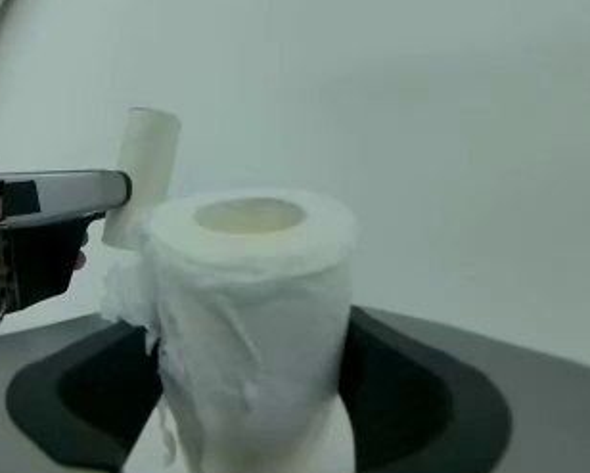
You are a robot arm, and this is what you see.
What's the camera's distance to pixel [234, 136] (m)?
0.33
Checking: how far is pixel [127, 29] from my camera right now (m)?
0.41
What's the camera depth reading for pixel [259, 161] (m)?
0.32
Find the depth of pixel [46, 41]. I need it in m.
0.60
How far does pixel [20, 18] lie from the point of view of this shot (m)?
0.80
